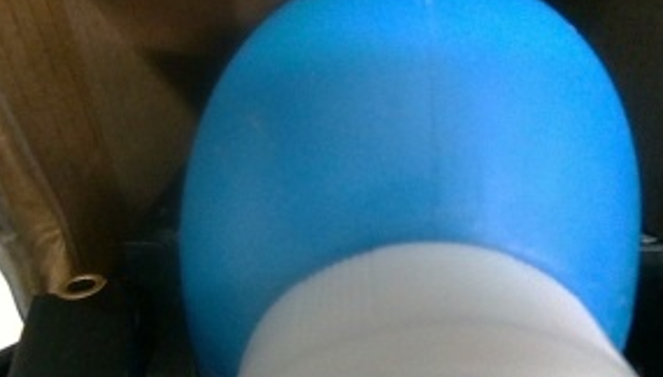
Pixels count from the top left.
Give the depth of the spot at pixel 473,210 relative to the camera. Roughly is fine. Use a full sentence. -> The spot at pixel 473,210 lies at roughly 65 millimetres from the camera.
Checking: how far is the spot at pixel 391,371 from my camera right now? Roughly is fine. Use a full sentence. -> From the lens, the spot at pixel 391,371 is about 48 millimetres away.
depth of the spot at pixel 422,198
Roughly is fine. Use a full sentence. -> The depth at the spot at pixel 422,198 is 65 millimetres.
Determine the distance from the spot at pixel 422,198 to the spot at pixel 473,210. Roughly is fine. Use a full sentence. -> The distance from the spot at pixel 422,198 to the spot at pixel 473,210 is 7 millimetres.
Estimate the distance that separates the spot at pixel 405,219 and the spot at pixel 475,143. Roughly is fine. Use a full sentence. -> The straight-line distance between the spot at pixel 405,219 and the spot at pixel 475,143 is 13 millimetres.
